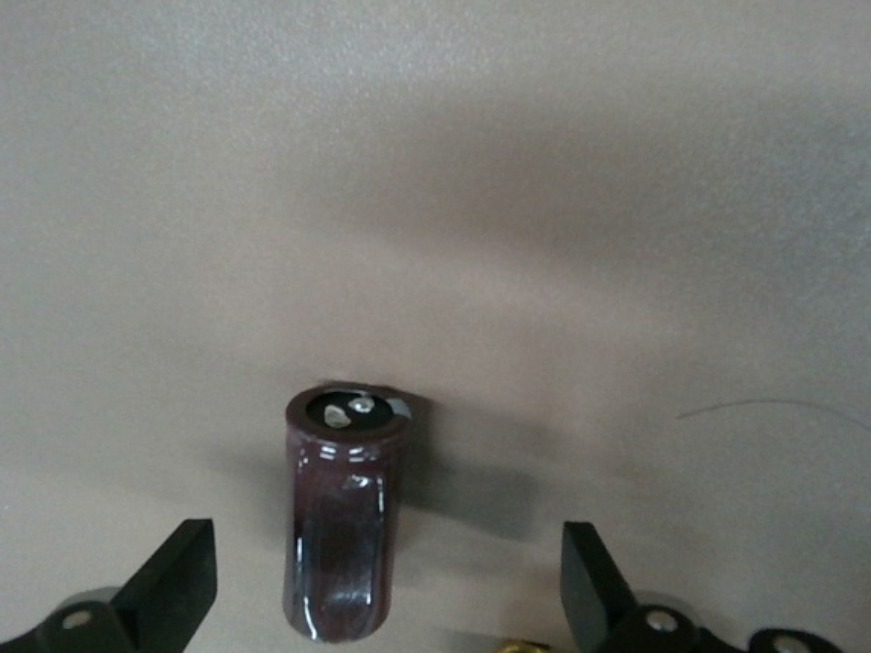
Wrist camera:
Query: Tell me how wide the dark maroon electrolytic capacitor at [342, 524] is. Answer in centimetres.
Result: 2.5
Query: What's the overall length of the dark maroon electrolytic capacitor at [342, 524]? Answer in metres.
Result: 0.066
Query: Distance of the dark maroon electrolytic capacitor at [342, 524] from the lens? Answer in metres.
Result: 0.138
